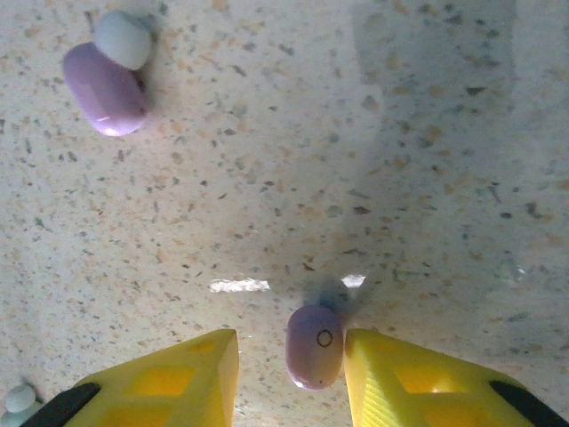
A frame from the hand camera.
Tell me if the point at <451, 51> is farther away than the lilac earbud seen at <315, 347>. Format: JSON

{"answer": false}

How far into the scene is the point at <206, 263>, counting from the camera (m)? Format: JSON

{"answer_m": 0.106}

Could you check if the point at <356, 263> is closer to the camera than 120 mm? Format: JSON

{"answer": true}

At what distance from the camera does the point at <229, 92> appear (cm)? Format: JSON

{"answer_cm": 8.2}

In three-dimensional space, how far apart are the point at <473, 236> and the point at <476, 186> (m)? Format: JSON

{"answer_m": 0.012}

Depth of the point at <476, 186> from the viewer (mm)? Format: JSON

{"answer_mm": 73}

